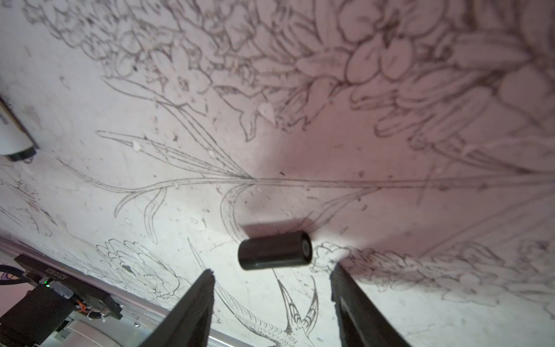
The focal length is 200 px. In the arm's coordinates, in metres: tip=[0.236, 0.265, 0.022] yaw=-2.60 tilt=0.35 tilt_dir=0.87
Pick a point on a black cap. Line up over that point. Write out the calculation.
Black cap: pixel (275, 250)
Where the gripper would land: (277, 256)
Offset right in the image: about 0.000 m
Offset up in the image: about 0.016 m
Image right, in the arm's axes = (cos(yaw), sin(yaw)) = (cos(-2.60), sin(-2.60)) = (-0.857, -0.516)
Image up, in the arm's axes = (-sin(yaw), cos(yaw)) = (0.516, -0.857)
Move = offset right * image right + offset up * image up = 0.000 * (-0.857, -0.516) + 0.016 * (0.516, -0.857) = (0.008, -0.014) m
Target = tip + move = (0.236, 0.265) + (0.008, -0.014) = (0.244, 0.251) m
Distance to move = sqrt(0.008^2 + (-0.014)^2) = 0.016 m
Lined up to begin with (within 0.02 m)? 0.016 < 0.02, so yes
